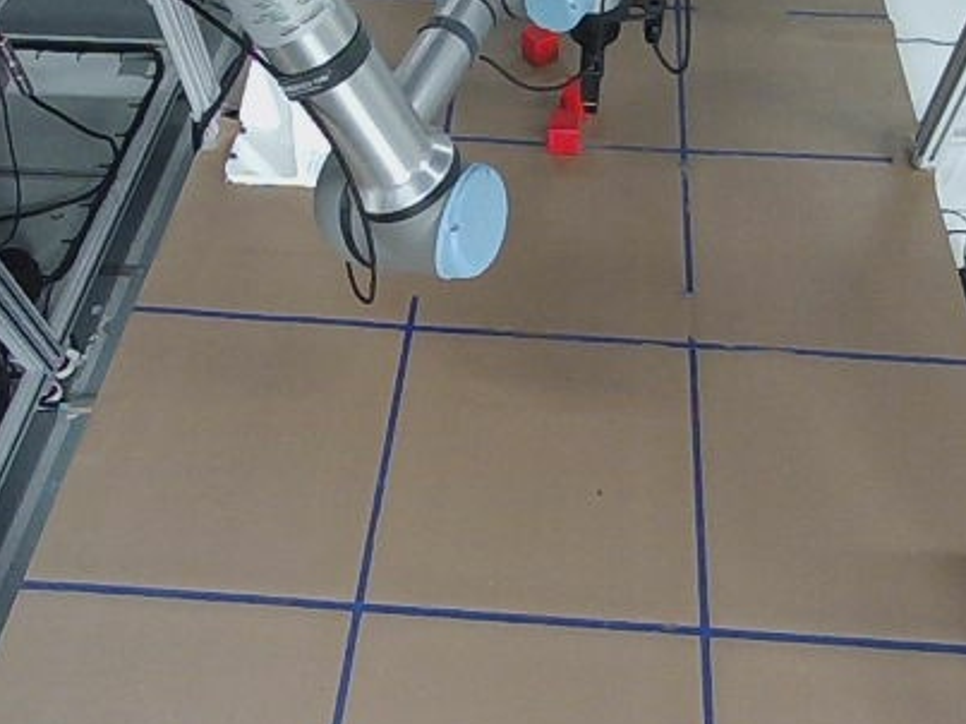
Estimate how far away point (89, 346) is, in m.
2.27
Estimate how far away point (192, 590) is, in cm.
103.3
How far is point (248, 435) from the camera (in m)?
1.16
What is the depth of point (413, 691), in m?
0.97
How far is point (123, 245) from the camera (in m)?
2.43
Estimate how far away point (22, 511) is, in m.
2.01
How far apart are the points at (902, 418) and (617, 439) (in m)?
0.38
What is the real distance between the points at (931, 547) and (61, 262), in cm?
213.1
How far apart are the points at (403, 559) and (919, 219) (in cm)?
94.3
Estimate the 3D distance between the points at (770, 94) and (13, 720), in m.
1.44
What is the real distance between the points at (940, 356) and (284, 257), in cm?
95.6
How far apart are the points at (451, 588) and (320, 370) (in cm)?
36.8
